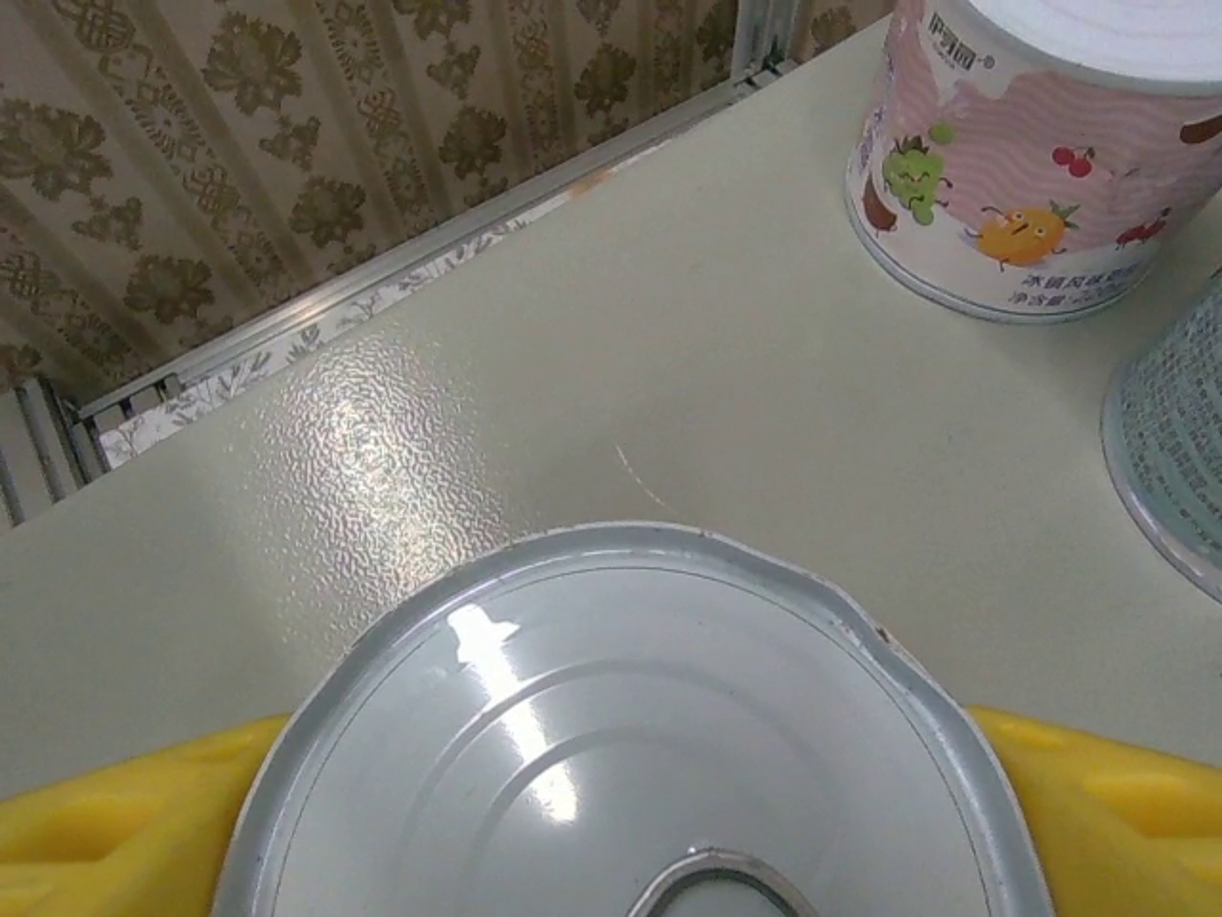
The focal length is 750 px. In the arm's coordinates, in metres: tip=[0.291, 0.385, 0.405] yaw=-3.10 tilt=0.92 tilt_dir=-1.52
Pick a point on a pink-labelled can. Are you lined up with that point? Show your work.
Pink-labelled can: pixel (1041, 142)
Going straight down, the gripper lands at: (626, 742)
Gap right in the picture ≈ 0.075 m
Gap up in the picture ≈ 0.096 m
Picture right, in the arm's axes = (cos(yaw), sin(yaw)) = (cos(-3.10), sin(-3.10)) = (-0.999, -0.042)
Picture up, in the arm's axes = (-sin(yaw), cos(yaw)) = (0.042, -0.999)
Move = gap right * picture right + gap up * picture up = 0.075 * (-0.999, -0.042) + 0.096 * (0.042, -0.999) = (-0.071, -0.099) m
Target = tip + move = (0.291, 0.385) + (-0.071, -0.099) = (0.220, 0.286) m
Distance to move = sqrt((-0.071)^2 + (-0.099)^2) = 0.122 m
Lined up (within 0.02 m)? 0.122 >= 0.02, so no
